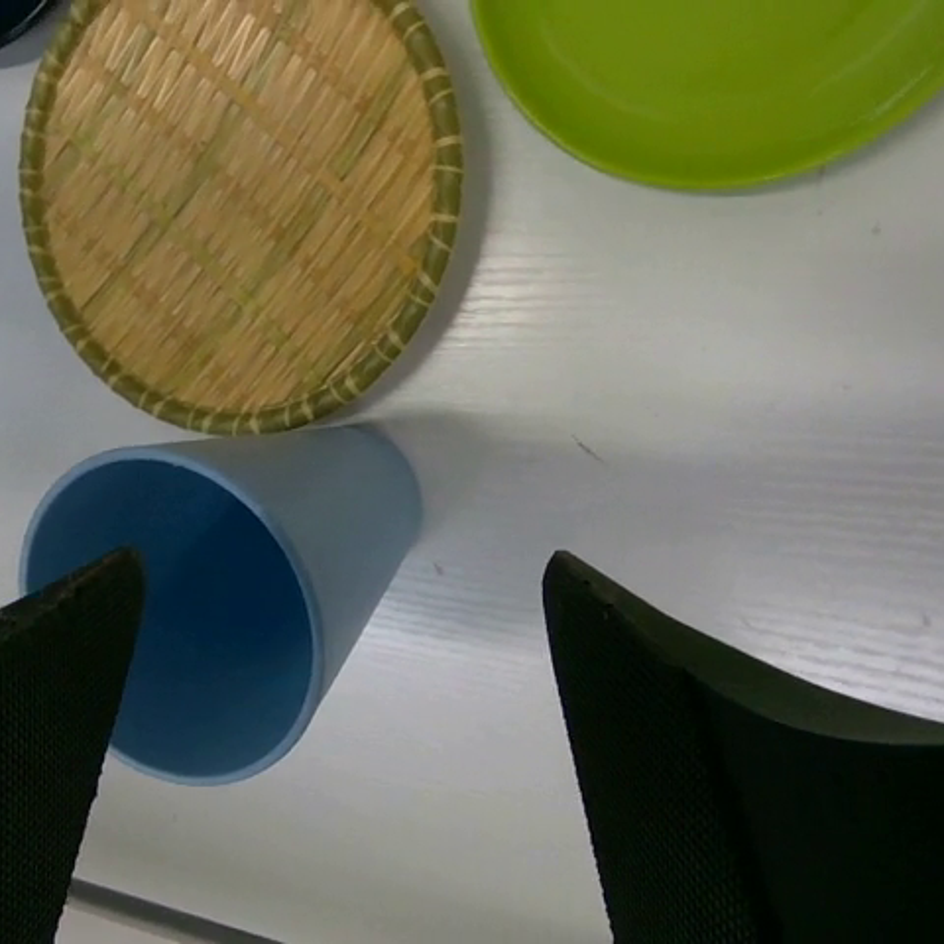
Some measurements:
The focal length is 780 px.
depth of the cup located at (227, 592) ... 262 mm
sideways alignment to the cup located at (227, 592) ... 43 mm to the left
